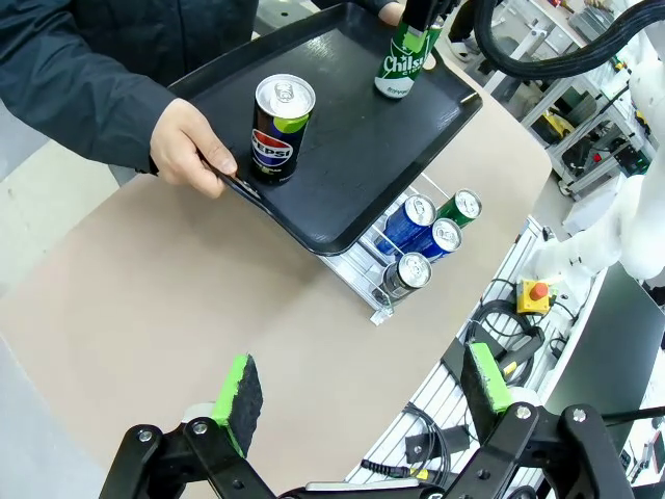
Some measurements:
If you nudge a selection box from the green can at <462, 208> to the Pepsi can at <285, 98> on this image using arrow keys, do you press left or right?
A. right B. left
B.
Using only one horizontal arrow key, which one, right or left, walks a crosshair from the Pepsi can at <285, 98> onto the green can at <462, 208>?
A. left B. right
B.
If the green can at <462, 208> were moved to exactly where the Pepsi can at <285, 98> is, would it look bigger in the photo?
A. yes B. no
A.
